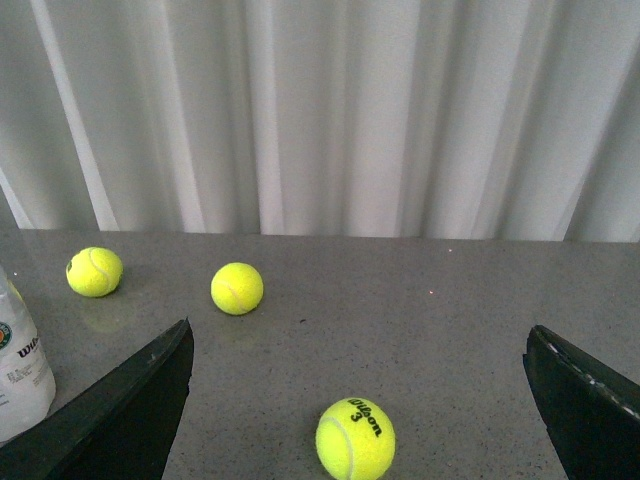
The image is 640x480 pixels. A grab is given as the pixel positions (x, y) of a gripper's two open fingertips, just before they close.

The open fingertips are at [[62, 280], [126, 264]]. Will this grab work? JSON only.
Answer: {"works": true}

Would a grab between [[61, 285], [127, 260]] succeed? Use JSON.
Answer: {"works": true}

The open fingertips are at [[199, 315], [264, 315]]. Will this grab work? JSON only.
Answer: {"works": false, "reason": "misses"}

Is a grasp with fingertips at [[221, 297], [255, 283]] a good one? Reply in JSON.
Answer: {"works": false, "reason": "too_narrow"}

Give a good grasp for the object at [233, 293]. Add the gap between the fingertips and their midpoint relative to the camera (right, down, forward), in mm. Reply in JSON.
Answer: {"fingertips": [[204, 295], [270, 286]], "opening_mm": 85, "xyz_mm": [-107, 60, 517]}

